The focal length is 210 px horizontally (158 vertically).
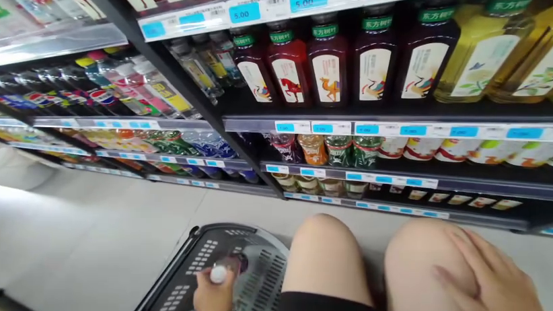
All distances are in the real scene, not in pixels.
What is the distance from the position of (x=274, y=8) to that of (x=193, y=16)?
0.11m

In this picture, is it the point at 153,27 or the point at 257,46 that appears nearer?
the point at 153,27

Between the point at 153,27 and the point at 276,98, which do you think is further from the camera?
the point at 276,98

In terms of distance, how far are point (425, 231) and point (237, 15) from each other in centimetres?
51.6

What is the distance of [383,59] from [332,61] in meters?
0.08

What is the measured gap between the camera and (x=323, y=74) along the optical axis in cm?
36.1

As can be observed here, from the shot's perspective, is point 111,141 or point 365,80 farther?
point 111,141

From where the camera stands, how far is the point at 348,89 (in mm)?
398

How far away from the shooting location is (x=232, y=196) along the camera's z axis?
4.178 feet

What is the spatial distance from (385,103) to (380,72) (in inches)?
4.35

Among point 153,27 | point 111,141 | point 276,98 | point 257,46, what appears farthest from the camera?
point 111,141

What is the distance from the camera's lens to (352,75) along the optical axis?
1.183ft

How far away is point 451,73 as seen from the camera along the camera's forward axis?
328mm

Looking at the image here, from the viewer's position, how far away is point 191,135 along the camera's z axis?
2.235ft

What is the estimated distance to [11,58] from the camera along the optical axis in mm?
409

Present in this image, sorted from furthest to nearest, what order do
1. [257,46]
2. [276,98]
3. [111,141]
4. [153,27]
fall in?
1. [111,141]
2. [276,98]
3. [257,46]
4. [153,27]

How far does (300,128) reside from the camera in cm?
46.0

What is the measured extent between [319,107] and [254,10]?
303mm

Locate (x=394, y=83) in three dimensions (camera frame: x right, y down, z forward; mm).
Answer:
(217, -175, 369)

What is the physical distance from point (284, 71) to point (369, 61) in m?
0.15

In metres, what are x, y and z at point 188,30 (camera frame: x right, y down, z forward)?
(-0.126, -0.232, 0.264)

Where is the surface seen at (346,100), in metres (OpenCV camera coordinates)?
(0.147, -0.153, 0.431)

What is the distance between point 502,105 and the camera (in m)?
0.39
